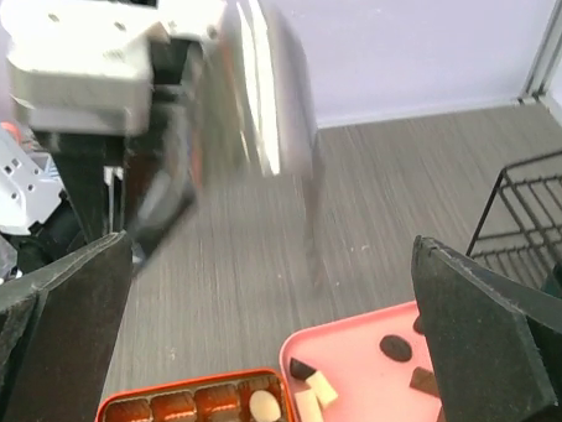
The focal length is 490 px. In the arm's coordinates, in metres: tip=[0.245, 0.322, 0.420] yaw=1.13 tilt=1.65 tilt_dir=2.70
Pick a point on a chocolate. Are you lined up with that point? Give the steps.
Chocolate: at (395, 348)
Going straight down, the gripper lands: below the picture
Offset right in the picture ≈ 0.121 m
Offset up in the picture ≈ 0.153 m
Picture right, in the arm's axes = (cos(yaw), sin(yaw)) = (cos(1.13), sin(1.13)) = (0.427, 0.904)
Picture up, in the arm's axes = (-sin(yaw), cos(yaw)) = (-0.904, 0.427)
Move = offset right * picture right + offset up * picture up = 0.121 * (0.427, 0.904) + 0.153 * (-0.904, 0.427) = (-0.087, 0.175) m
Goal = tip + move = (0.245, 0.322) + (-0.087, 0.175) = (0.158, 0.497) m
Distance to move = sqrt((-0.087)^2 + 0.175^2) = 0.195 m
Lined up (within 0.02 m)? 0.195 >= 0.02, so no
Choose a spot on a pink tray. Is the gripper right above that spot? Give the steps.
Pink tray: at (379, 417)
Going straight down, the gripper lands: below the picture
Offset right in the picture ≈ 0.095 m
Offset up in the picture ≈ 0.084 m
Picture right, in the arm's axes = (cos(yaw), sin(yaw)) = (cos(1.13), sin(1.13)) = (0.427, 0.904)
Picture up, in the arm's axes = (-sin(yaw), cos(yaw)) = (-0.904, 0.427)
Move = offset right * picture right + offset up * picture up = 0.095 * (0.427, 0.904) + 0.084 * (-0.904, 0.427) = (-0.035, 0.122) m
Goal = tip + move = (0.245, 0.322) + (-0.035, 0.122) = (0.210, 0.444) m
Distance to move = sqrt((-0.035)^2 + 0.122^2) = 0.127 m
Lined up (within 0.02 m)? 0.127 >= 0.02, so no
